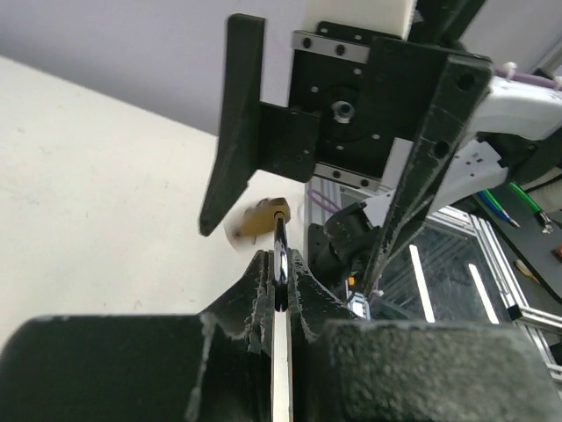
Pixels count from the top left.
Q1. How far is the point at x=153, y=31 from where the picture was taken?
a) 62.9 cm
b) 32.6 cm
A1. a)

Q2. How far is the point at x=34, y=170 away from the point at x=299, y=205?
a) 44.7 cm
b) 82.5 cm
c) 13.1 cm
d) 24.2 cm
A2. a)

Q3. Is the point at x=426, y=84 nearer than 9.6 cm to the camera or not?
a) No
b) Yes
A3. a)

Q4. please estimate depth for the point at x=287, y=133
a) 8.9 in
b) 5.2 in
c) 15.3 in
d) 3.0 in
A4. a)

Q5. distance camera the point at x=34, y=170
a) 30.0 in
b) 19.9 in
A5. b)

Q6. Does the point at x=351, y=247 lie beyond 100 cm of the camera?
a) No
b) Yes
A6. a)

